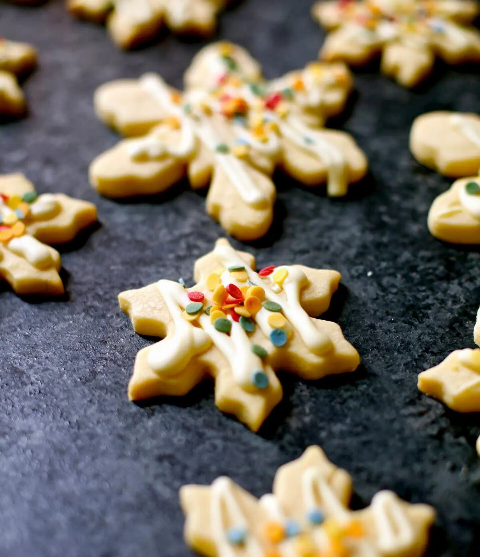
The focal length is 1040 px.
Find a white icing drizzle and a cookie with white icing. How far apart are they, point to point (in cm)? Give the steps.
White icing drizzle: at (208, 140), depth ~ 30.6 cm
Cookie with white icing: at (228, 136), depth ~ 30.9 cm
Difference across the image ~ 0.6 cm
Depth difference = 30.9 - 30.6 = 0.3 cm
Distance = sqrt(difference across the image**2 + depth difference**2) = sqrt(0.6**2 + 0.3**2) = 0.7 cm
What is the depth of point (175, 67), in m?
0.355
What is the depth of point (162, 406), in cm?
25.8
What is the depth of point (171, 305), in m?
0.266
